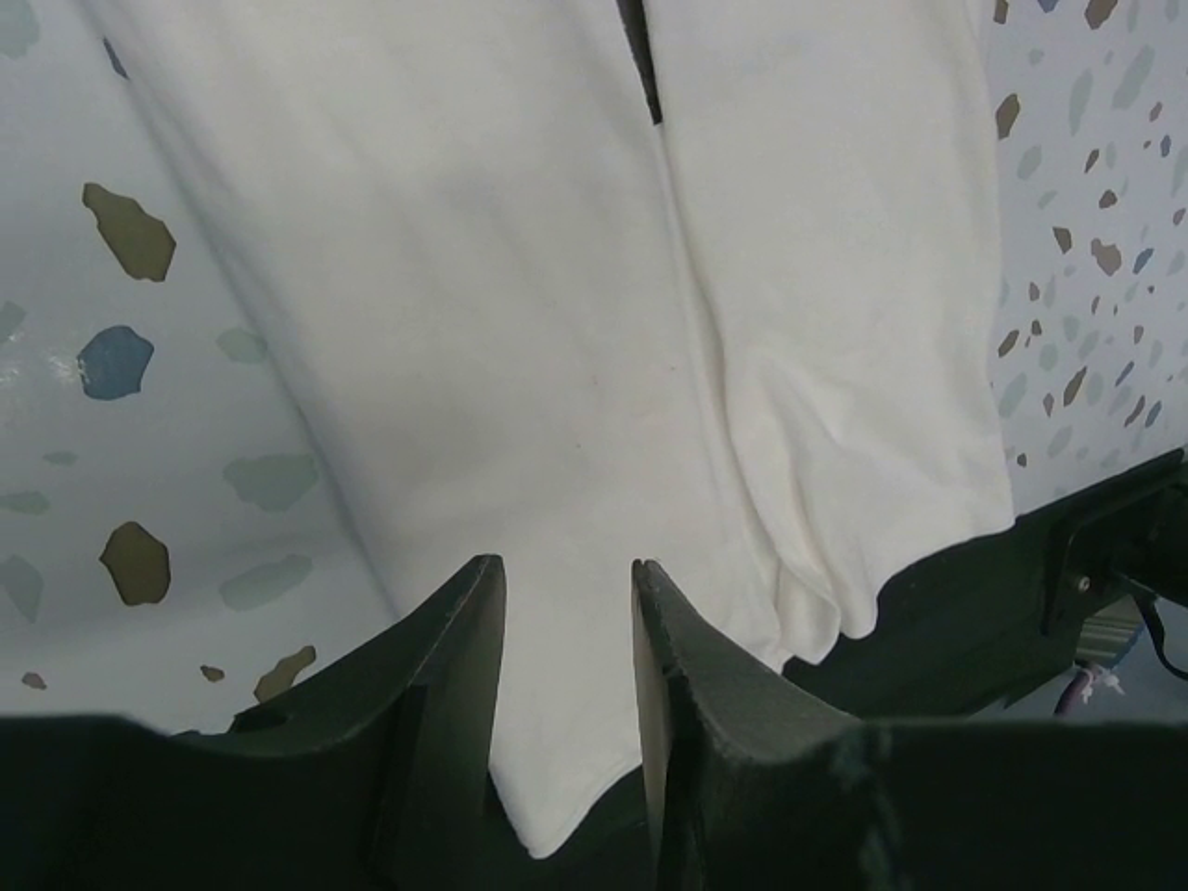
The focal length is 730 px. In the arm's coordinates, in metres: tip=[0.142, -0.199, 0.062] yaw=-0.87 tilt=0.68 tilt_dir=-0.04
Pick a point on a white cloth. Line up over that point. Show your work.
White cloth: at (427, 184)
Where the gripper would land: (472, 478)
Error right in the picture ≈ -0.007 m
Error up in the picture ≈ 0.074 m
Picture right, in the arm's axes = (cos(yaw), sin(yaw)) = (cos(-0.87), sin(-0.87)) = (0.645, -0.764)
Picture up, in the arm's axes = (-sin(yaw), cos(yaw)) = (0.764, 0.645)
Move = error right · picture right + error up · picture up = -0.007 · (0.645, -0.764) + 0.074 · (0.764, 0.645) = (0.052, 0.053) m
New position = tip + move = (0.142, -0.199) + (0.052, 0.053) = (0.194, -0.146) m
Distance to move = √(0.052² + 0.053²) = 0.074 m
Already lined up (within 0.02 m)? 0.074 ≥ 0.02, so no
